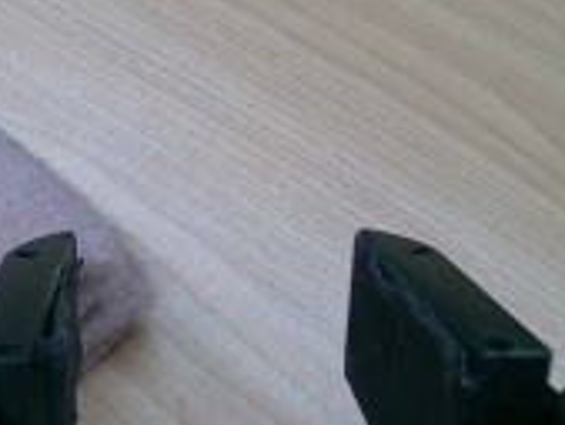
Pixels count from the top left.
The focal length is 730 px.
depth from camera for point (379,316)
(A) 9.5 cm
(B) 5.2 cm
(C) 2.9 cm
A
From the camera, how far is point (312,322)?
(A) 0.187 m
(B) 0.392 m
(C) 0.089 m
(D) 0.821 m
A
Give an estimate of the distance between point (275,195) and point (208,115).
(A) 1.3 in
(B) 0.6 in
A
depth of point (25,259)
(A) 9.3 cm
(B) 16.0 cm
A
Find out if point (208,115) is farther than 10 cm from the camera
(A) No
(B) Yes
B
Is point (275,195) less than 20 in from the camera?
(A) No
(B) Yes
B
